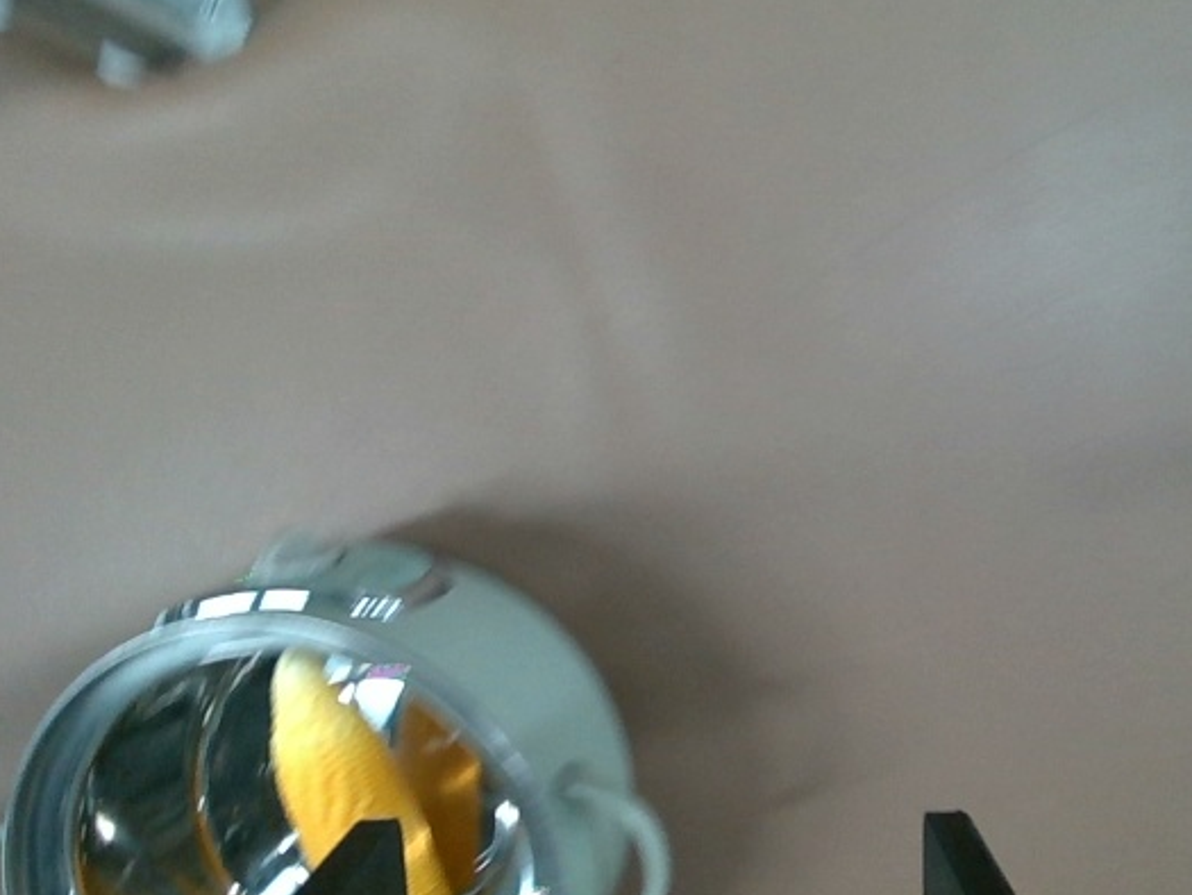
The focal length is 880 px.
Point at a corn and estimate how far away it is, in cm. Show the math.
Position in the image: (339, 784)
Edge pixels: (303, 850), (414, 794)
Size in the image = √((414 − 303)² + (850 − 794)²) = 124 px
Actual size ≈ 5.1 cm
Depth = focal length × actual size ÷ size in the image = 880 × 5.1 ÷ 124 = 36.2 cm
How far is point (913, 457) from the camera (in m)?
0.44
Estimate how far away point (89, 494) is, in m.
0.48
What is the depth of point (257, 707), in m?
0.41
